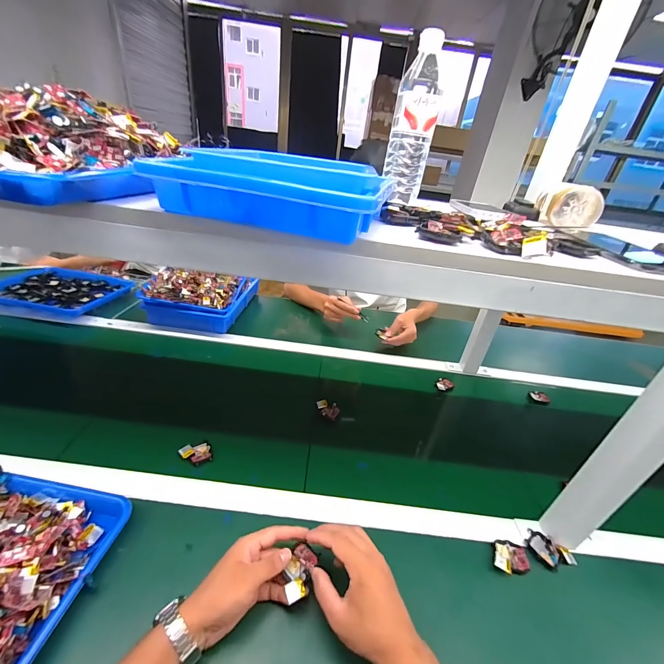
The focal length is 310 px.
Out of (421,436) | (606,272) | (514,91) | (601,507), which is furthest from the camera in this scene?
(514,91)

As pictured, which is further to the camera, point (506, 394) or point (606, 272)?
point (506, 394)

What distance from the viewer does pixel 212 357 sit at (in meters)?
0.94

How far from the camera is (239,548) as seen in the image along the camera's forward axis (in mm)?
369

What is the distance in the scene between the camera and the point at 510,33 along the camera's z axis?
1898 mm

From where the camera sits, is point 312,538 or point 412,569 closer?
point 312,538

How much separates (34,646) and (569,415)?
0.98 metres

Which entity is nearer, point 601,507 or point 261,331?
point 601,507

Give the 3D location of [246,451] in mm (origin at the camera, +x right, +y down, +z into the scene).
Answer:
(-153, 213, 562)

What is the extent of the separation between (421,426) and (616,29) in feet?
3.77

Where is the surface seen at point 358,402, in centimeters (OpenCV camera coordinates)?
(11.0, 29.4, 131.3)

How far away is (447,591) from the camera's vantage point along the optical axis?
431mm

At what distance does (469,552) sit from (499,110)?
8.280 feet

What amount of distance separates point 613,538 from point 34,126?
0.89 metres

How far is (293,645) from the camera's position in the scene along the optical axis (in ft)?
1.16

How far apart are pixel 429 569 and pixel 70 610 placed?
448 mm

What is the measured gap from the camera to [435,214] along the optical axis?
0.39 metres

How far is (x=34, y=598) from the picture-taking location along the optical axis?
34.1 centimetres

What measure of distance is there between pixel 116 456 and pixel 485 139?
2687 mm

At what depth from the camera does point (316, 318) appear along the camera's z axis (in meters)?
1.02

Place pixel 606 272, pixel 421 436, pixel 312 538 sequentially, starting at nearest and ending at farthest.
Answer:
pixel 606 272 < pixel 312 538 < pixel 421 436

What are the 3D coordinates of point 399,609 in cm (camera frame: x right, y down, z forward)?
(7.0, 28.8, 32.6)

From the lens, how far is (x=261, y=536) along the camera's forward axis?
0.38 m
